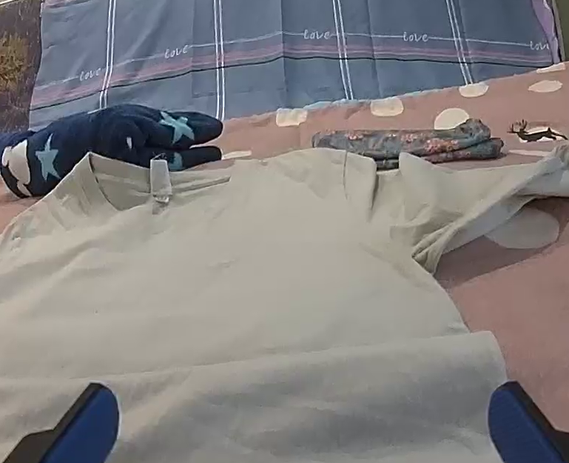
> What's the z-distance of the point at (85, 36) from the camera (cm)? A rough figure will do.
110 cm
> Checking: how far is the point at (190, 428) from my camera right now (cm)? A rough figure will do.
21 cm
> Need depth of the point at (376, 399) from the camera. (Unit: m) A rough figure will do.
0.21 m
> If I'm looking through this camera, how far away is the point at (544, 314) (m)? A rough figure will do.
0.25 m
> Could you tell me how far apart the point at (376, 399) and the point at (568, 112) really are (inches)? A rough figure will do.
26 in
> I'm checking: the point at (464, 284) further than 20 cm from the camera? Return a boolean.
true
